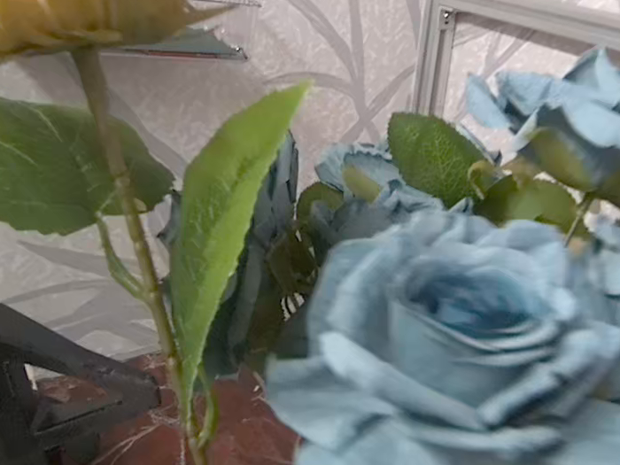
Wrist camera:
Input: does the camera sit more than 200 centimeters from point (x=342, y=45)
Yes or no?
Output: No.
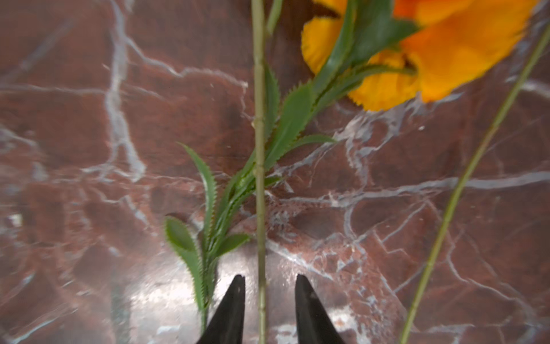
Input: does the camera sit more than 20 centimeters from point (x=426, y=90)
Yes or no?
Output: No.
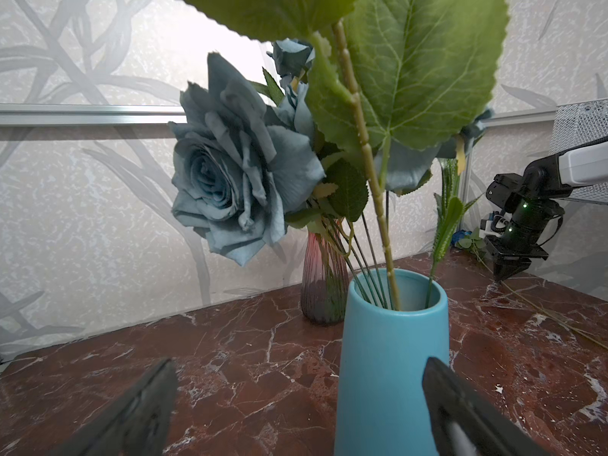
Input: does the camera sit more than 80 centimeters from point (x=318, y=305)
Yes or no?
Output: No.
